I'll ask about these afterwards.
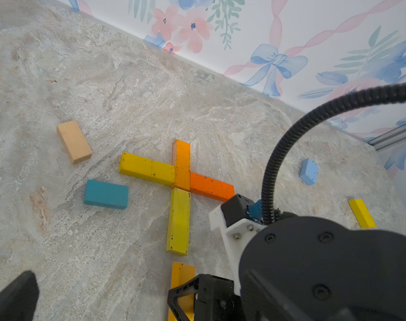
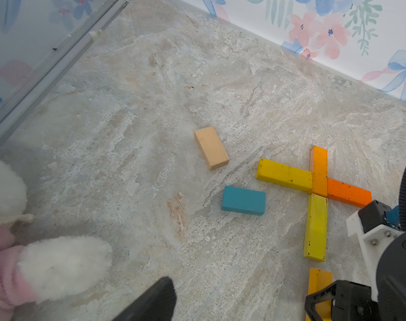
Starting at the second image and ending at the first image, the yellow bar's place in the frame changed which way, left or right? Left
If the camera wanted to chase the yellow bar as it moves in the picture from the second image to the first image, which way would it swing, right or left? Left
